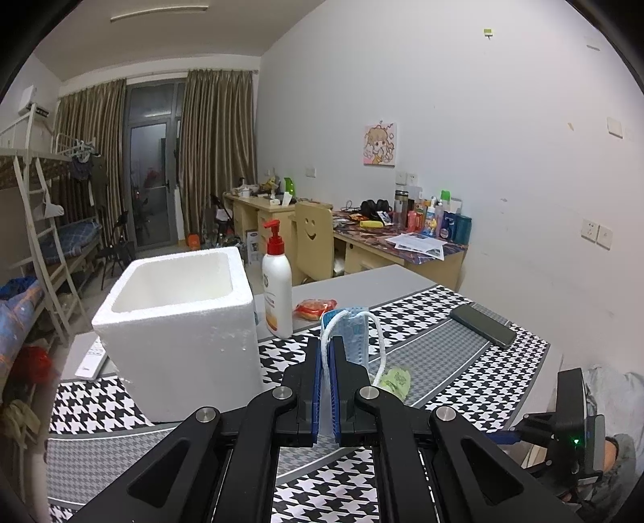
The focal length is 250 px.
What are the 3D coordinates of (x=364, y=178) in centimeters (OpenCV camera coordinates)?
(29.9, -75.4, 171.1)

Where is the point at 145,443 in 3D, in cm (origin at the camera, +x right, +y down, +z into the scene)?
(-22.0, 20.1, 19.4)

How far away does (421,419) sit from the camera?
6.8 cm

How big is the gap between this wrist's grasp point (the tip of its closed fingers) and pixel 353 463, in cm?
19.2

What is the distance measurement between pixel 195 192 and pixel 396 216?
3039mm

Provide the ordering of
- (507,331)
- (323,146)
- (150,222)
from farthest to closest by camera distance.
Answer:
(150,222), (323,146), (507,331)

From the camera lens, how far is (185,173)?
9.592 ft

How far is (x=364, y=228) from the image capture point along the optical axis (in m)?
1.26

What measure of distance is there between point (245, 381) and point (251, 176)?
149.99 inches

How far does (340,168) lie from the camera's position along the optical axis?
1.91 m

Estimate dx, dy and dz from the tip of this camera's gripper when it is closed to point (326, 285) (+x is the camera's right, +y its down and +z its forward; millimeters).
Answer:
(7, -21, 493)

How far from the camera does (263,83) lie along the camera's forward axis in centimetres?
277.3

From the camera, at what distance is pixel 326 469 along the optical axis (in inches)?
8.34

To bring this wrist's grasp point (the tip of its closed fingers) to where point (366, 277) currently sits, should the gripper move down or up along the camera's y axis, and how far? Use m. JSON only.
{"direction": "up", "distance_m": 0.043}

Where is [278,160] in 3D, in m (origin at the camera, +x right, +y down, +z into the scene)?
(-0.573, -1.502, 2.822)

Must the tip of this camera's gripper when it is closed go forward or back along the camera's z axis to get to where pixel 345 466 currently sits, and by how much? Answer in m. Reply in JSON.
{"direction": "forward", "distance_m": 0.085}

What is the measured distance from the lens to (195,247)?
9.928ft

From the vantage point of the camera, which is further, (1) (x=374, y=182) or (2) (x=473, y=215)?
(1) (x=374, y=182)

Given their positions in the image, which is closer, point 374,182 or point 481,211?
point 481,211

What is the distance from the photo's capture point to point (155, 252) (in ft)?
9.96

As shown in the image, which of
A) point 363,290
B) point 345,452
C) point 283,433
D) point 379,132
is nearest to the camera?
point 283,433

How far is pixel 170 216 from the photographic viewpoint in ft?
10.40

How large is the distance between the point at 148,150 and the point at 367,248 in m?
3.65

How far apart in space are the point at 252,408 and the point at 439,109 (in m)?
1.58

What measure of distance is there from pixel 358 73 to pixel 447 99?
2.846ft

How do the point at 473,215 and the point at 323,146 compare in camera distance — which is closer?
the point at 473,215

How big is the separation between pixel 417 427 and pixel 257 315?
0.45 m
